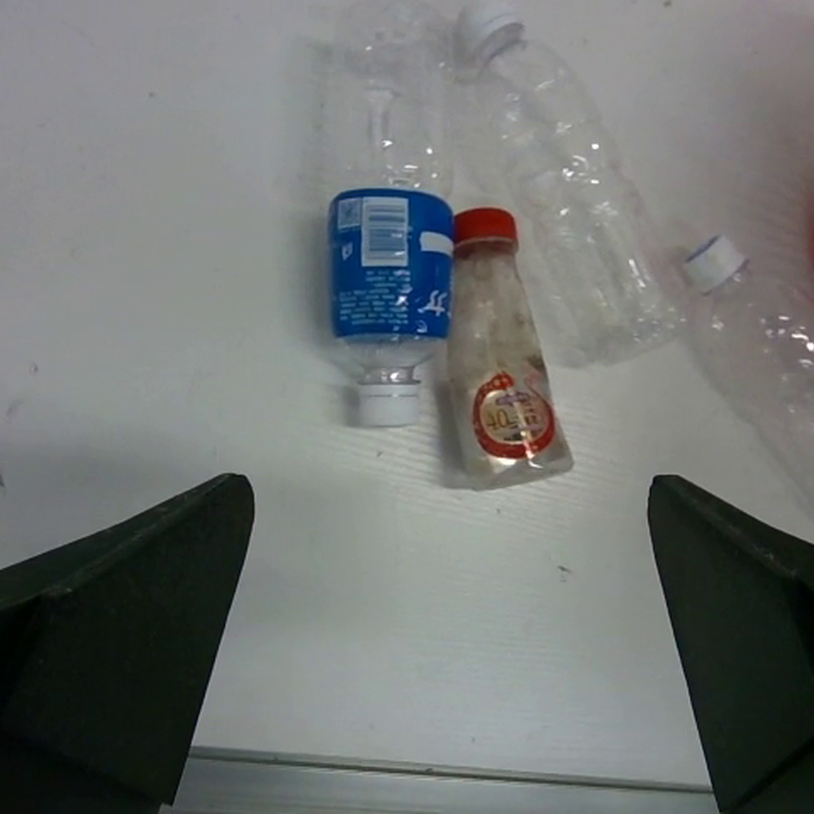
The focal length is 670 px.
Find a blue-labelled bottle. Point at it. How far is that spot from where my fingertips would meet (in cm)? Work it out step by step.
Where the fingertips would meet: at (448, 489), depth ≈ 14.9 cm
Blue-labelled bottle: at (392, 219), depth ≈ 31.0 cm
Ahead = object depth - fingertip depth = 31.0 - 14.9 = 16.1 cm
Right of the fingertips ≈ -3.2 cm
Down from the fingertips ≈ -10.8 cm
Total distance = √(ahead² + right² + down²) = √(16.1² + (-3.2)² + (-10.8)²) = 19.6 cm
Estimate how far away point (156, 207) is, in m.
0.34
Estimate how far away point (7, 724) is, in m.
0.07
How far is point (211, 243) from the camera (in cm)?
34.3
